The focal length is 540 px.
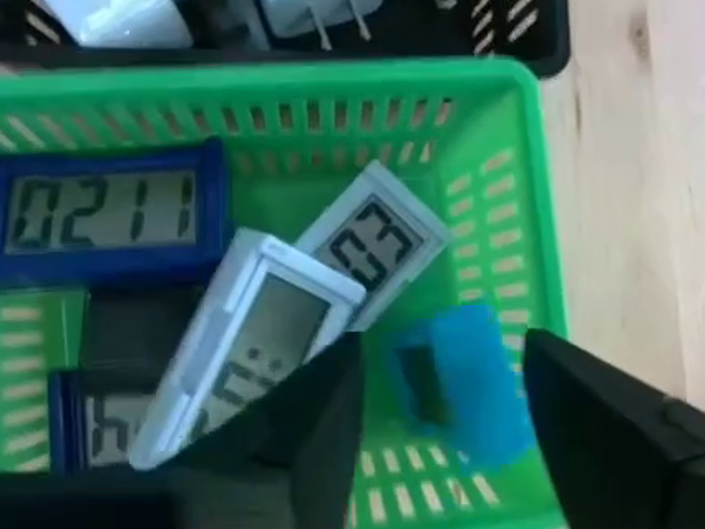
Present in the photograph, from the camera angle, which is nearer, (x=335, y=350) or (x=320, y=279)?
(x=335, y=350)

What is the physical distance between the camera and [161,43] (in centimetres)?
16.6

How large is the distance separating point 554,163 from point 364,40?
0.257 feet

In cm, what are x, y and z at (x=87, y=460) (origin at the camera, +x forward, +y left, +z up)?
(15.7, 7.3, -5.4)

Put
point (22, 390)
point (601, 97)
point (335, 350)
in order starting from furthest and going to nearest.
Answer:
point (601, 97)
point (22, 390)
point (335, 350)

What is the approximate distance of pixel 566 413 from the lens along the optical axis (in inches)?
3.26

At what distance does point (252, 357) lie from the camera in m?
0.134

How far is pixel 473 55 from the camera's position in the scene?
0.179 meters

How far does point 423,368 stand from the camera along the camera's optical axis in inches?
5.64

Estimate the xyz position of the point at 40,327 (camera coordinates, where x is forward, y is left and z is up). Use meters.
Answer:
(0.163, 0.088, -0.018)

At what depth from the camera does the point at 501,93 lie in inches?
5.28

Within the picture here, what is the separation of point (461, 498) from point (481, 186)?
8.3 centimetres

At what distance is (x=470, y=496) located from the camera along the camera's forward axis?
13.2 cm

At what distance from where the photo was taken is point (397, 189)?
0.539 ft

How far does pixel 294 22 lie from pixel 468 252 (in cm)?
9.1

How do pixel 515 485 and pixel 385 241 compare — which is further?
pixel 385 241

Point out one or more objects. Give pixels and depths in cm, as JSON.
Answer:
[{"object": "glossy bright green basket", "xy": [523, 189], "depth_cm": 13.1}]
